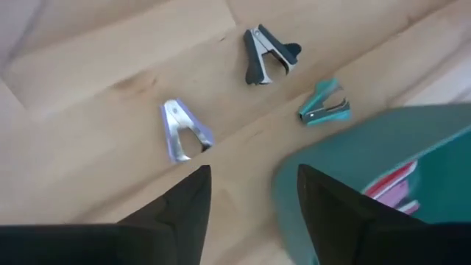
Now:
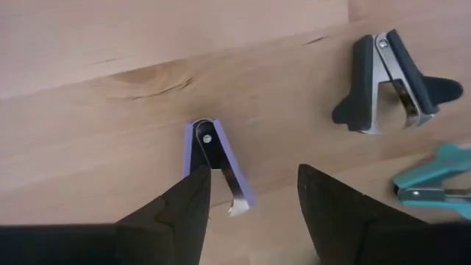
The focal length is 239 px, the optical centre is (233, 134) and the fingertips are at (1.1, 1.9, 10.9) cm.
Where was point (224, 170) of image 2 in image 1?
[190, 127]
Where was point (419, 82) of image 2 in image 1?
[284, 48]
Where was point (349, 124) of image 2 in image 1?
[255, 82]
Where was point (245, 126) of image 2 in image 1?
[196, 99]
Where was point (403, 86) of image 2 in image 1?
[276, 53]
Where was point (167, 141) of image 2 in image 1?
[152, 119]
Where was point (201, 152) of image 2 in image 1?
[173, 119]
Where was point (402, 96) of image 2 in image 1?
[278, 58]
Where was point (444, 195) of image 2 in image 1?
[326, 112]
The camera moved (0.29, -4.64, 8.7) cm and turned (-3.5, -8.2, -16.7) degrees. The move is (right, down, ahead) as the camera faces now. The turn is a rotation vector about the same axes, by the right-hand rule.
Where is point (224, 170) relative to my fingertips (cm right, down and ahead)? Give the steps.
Same point in image 1: (190, 127)
Lens distortion: small
With the camera's turn undone = (190, 127) rotated by (3.5, 8.2, 16.7) degrees = (230, 106)
Parallax in y = 106 − 170 = -64 px
Pixels from centre = 106 − 134 = -28 px
Depth = (focal length × move down − pixels from centre × move ahead) ÷ parallax = (239 × (-4.64) − (-28) × 8.7) ÷ (-64) = (-1108.96 − (-243.6)) ÷ (-64) = -865.36 ÷ (-64) = 13.5 cm
Right of the camera = (x − centre x) × depth ÷ focal length = (224 − 233) × 13.5 ÷ 239 = -0.5 cm
Down from the camera = (y − centre y) × depth ÷ focal length = (170 − 134) × 13.5 ÷ 239 = 2.0 cm
Offset = (right, down, depth) − fingertips = (-0.5, 2.0, 13.5) − (1.1, 1.9, 10.9) = (-1.6, 0.1, 2.6) cm
Would closing now pinch that exact spot? no
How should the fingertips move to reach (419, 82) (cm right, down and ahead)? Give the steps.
Same point in image 1: (284, 48)
Lens distortion: small
With the camera's turn undone = (284, 48) rotated by (3.5, 8.2, 16.7) degrees = (349, 51)
Parallax in x = 349 − 419 = -70 px
Pixels from centre = 349 − 233 = 116 px
Depth = (focal length × move right − pixels from centre × move ahead) ÷ parallax = (239 × 0.29 − 116 × 8.7) ÷ (-70) = (69.31 − 1009.2) ÷ (-70) = -939.89 ÷ (-70) = 13.4 cm
Right of the camera ≈ 10.6 cm
Down from the camera ≈ -2.9 cm
Offset = (right, down, depth) − fingertips = (10.6, -2.9, 13.4) − (1.1, 1.9, 10.9) = (9.5, -4.8, 2.5) cm
Would closing now pinch that exact spot? no
